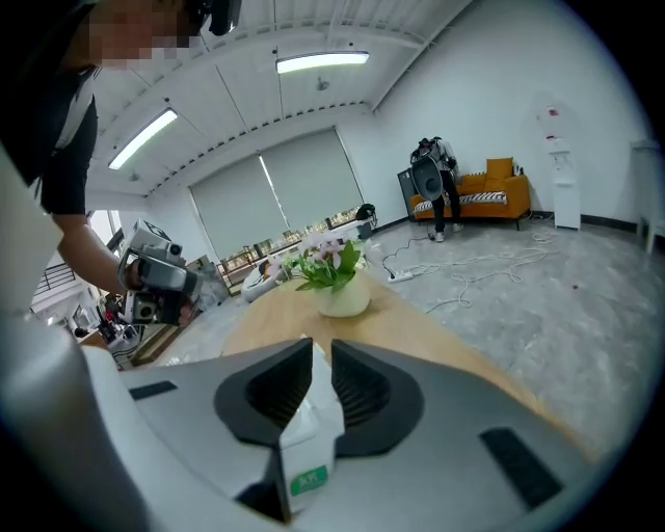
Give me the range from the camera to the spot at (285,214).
around 3212 millimetres
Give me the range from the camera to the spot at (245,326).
around 458 millimetres
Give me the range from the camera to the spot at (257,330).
around 412 millimetres
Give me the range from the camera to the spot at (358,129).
around 2858 millimetres
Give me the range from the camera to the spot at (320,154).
around 3008 millimetres
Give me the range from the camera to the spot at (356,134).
around 2888 millimetres
